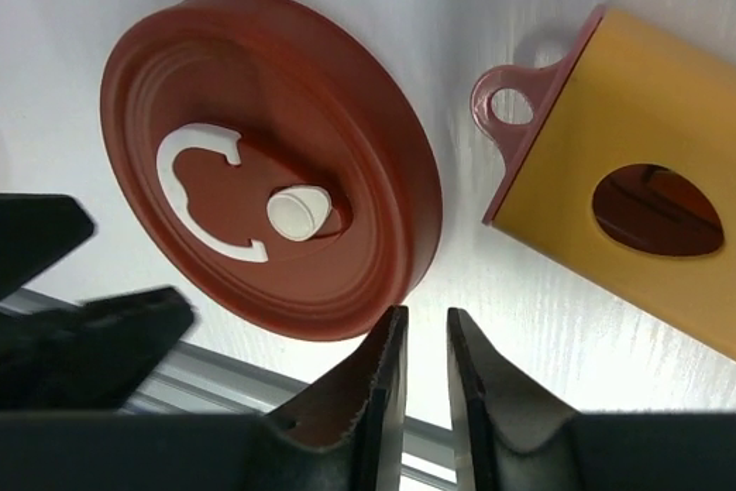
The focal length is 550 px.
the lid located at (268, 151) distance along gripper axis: 41 mm.
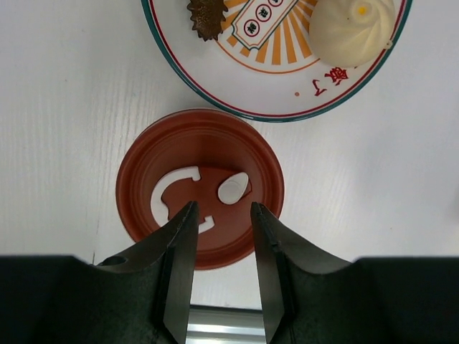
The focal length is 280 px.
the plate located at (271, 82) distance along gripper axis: 122 mm.
